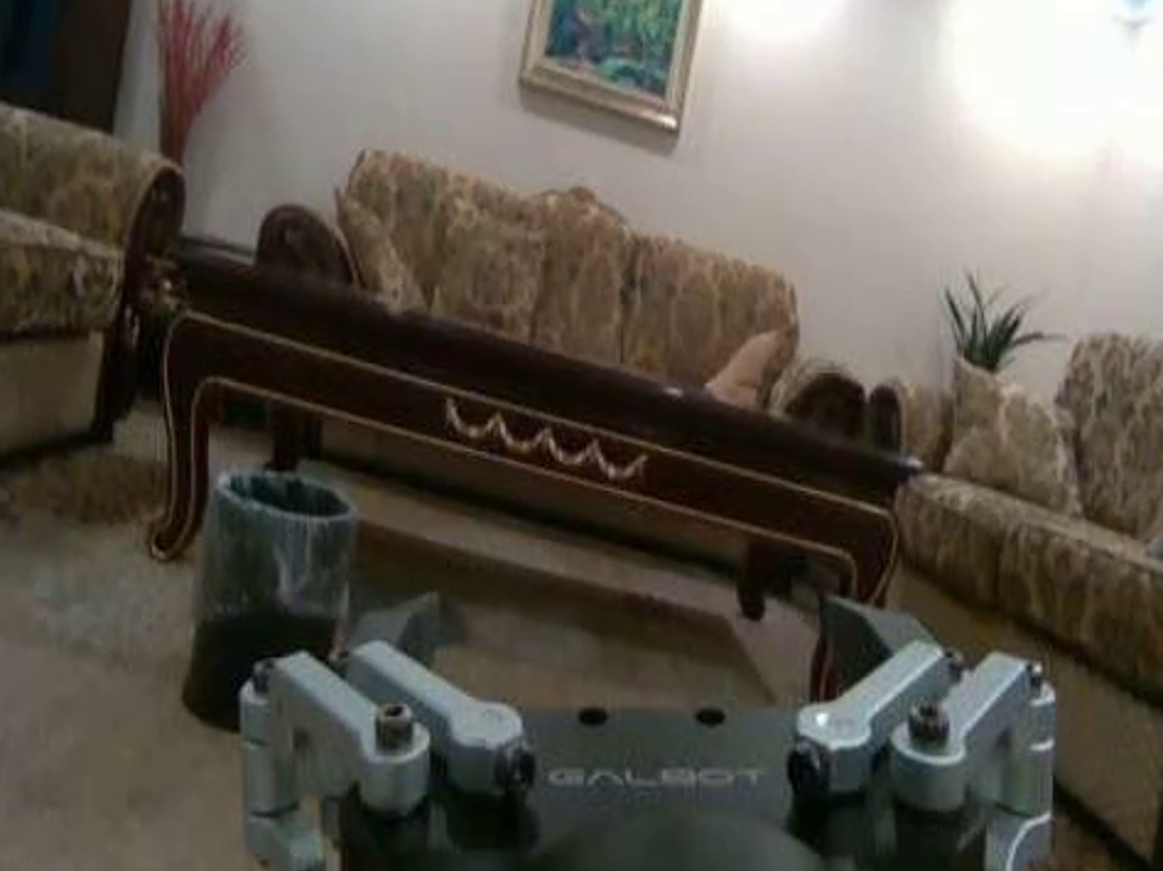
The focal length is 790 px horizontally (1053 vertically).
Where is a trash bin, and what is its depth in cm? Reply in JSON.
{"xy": [271, 587], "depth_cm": 117.6}
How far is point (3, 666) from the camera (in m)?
1.184
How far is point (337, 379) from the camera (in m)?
1.706
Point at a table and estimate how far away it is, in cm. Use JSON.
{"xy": [536, 413], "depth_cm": 173.8}
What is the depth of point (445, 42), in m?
3.693
